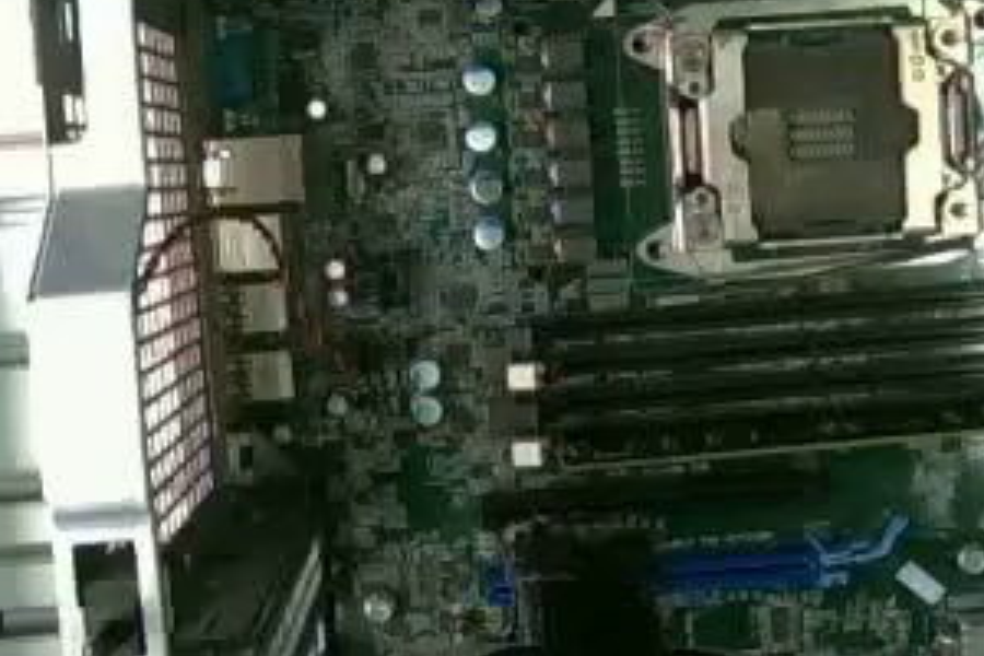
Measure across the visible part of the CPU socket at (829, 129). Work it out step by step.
Physical size ≈ 8.2 cm
Edge pixels: (671, 142), (972, 118)
Apparent size = √((972 − 671)² + (142 − 118)²) = 302 px
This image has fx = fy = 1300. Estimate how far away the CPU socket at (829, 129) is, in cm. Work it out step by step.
Distance = focal length × physical size / apparent size = 1300 × 8.2 / 302 = 35.3 cm
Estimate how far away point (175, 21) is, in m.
0.306
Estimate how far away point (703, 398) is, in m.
0.351
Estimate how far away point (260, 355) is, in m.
0.336
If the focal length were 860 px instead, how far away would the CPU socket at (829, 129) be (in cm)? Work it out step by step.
Distance = focal length × physical size / apparent size = 860 × 8.2 / 302 = 23.4 cm
